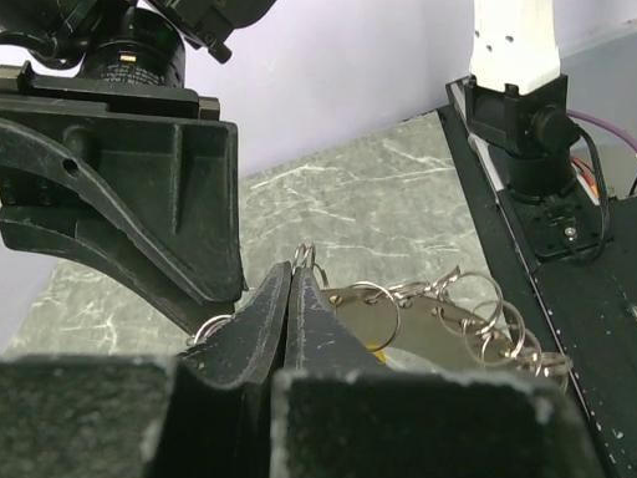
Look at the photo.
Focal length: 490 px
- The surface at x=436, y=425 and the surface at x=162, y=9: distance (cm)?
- 27.9 cm.
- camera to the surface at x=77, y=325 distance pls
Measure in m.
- 0.709 m.
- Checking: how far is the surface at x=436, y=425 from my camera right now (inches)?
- 1.3 in.
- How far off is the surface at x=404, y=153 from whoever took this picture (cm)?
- 68.4 cm.
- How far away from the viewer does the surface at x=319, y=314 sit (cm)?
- 10.5 cm.
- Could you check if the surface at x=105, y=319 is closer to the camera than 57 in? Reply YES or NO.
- YES.
